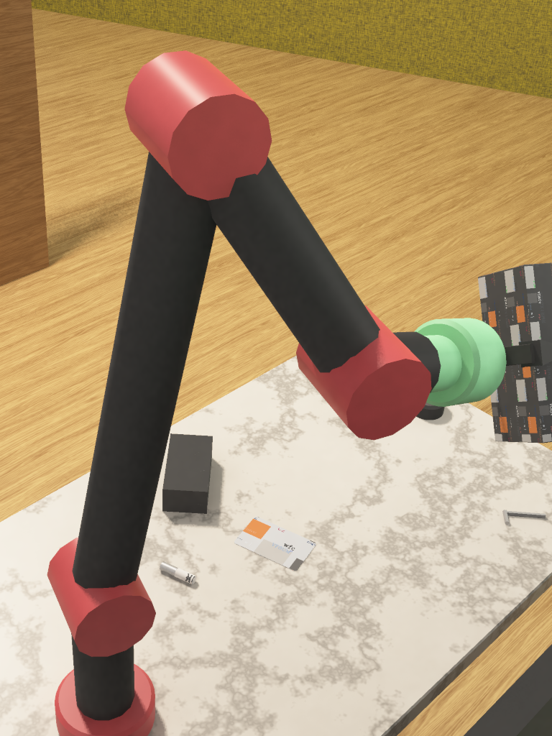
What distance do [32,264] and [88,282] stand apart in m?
0.170

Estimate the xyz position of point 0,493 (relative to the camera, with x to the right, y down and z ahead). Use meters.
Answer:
(-0.610, 0.278, 2.324)

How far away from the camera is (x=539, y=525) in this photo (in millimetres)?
1323

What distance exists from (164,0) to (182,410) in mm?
2771

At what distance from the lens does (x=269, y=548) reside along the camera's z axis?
1258 millimetres

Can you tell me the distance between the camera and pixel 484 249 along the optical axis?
337.1 centimetres

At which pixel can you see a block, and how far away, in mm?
(187,474), 1300 mm

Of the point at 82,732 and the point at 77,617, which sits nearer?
the point at 77,617

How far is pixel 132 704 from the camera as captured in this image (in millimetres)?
1030

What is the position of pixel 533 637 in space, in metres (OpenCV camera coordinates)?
(0.516, 0.540, 2.100)

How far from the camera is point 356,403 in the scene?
77.4 centimetres

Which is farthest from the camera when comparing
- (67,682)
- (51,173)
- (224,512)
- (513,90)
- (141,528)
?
(513,90)

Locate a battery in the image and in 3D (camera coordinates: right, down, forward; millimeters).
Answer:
(177, 573), at (-113, 236, 1205)

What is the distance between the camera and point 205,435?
136.1 centimetres

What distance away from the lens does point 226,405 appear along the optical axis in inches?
58.08

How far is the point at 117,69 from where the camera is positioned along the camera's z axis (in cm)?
439.4

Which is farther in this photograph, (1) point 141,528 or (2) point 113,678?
(2) point 113,678

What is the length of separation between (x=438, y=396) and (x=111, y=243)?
245.1cm

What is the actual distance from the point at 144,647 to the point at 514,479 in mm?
549
